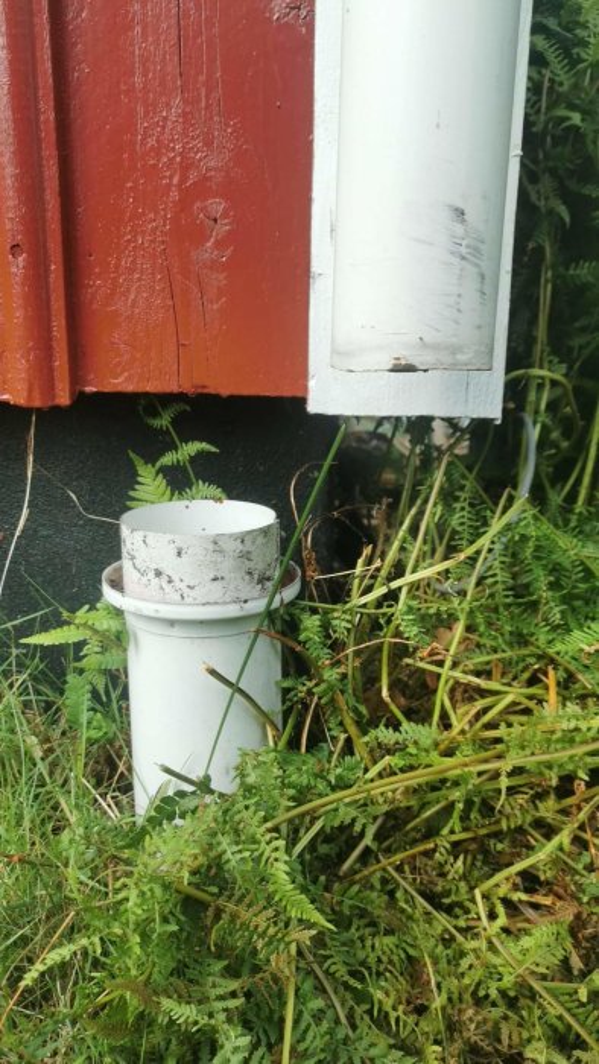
<question>Of the vertical vent pipe at column 196, row 628 and point column 254, row 455, which lies nearer to the camera?</question>
<answer>vertical vent pipe at column 196, row 628</answer>
<question>Point column 535, row 151 — depth (cm)? Just the number.</question>
<answer>103.2</answer>
<question>What's the distance to point column 31, row 93 from the camera position (cm)? Just the number.</question>
<answer>98.0</answer>
<question>How far away does point column 520, row 807 sit from the point where this was shot (cm)? Just the number.</question>
<answer>86.4</answer>
<question>what is distance between the vertical vent pipe at column 196, row 628 and point column 535, row 151
(Unit: cm) Just the number.</question>
<answer>46.3</answer>
<question>Any idea how far point column 254, row 455 is from point column 520, row 807 (cm)? Just the number.</question>
<answer>38.3</answer>
